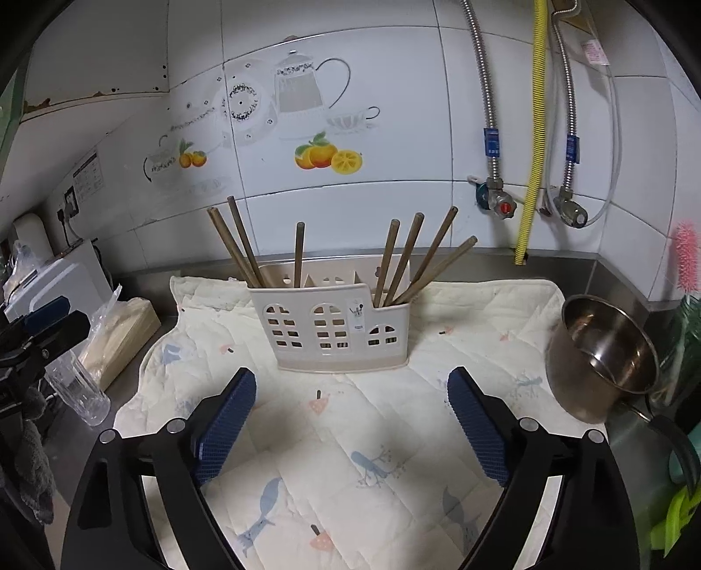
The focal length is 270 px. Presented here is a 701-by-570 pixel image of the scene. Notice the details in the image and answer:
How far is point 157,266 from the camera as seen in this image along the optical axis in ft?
1.687

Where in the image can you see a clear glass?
(82, 385)

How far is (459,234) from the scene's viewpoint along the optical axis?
39.8 cm

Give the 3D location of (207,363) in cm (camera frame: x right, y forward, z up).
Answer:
(-23.8, 39.8, -10.9)

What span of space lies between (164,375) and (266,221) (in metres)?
0.327

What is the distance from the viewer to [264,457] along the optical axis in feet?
0.863

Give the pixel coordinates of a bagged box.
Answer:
[117, 333]

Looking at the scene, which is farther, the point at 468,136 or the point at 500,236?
the point at 500,236

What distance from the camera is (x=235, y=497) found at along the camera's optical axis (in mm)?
218

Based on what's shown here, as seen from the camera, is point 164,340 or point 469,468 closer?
point 469,468

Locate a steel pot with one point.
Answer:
(603, 356)

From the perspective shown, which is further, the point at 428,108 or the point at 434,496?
the point at 428,108

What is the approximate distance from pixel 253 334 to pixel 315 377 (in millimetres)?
157

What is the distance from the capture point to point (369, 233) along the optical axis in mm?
419

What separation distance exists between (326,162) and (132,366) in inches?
21.31

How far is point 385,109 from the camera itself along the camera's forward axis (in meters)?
0.307

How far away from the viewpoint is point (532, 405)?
0.268 metres

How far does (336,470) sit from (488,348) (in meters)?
0.277

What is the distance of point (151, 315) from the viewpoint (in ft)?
1.631

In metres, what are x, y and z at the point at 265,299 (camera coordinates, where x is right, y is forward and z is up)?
(-0.100, 0.311, -0.001)
